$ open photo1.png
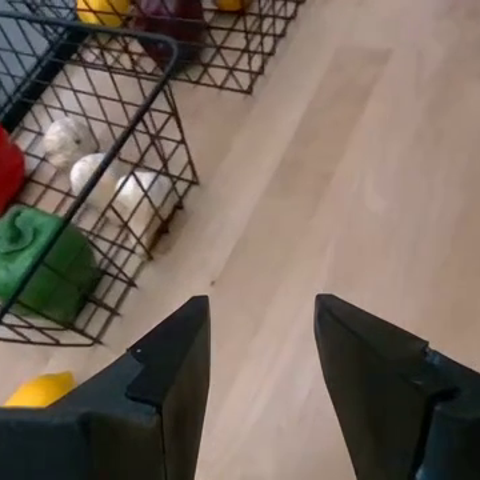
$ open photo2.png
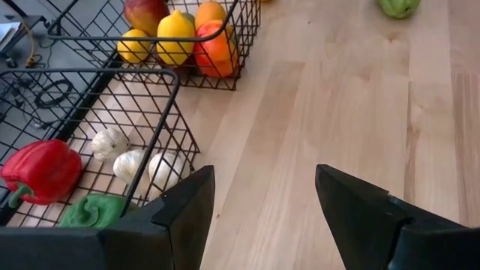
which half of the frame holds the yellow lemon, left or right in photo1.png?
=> left
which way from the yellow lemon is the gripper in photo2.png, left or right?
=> right
